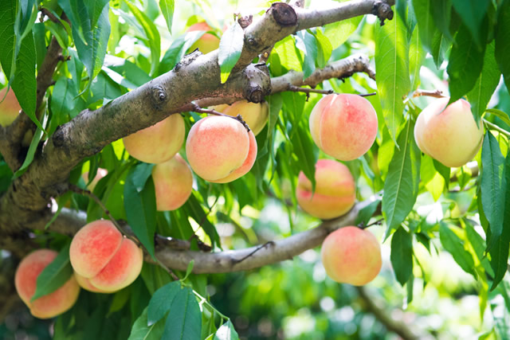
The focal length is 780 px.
Does a 3 cm opening suffice to grasp the peach on branch at (104,257) across its width? Yes or no? No.
Need the green leaf at (391,72)'s length. (Unit: cm) Answer in a sentence. In the real world, the longest dimension of the green leaf at (391,72) is about 12.5 cm.
The green leaf at (391,72): how wide? (Unit: cm) Answer in a sentence. The breadth of the green leaf at (391,72) is about 3.0 cm.
How far are the twig at (219,114) and the green leaf at (391,72) from each other? (Unit: cm) Answer in a sentence. The real-world distance between the twig at (219,114) and the green leaf at (391,72) is approximately 17.3 cm.
Please tell me the depth of the green leaf at (391,72) as seen from the camera. (Unit: cm) Answer in a sentence. The image puts the green leaf at (391,72) at a depth of 76.7 cm.
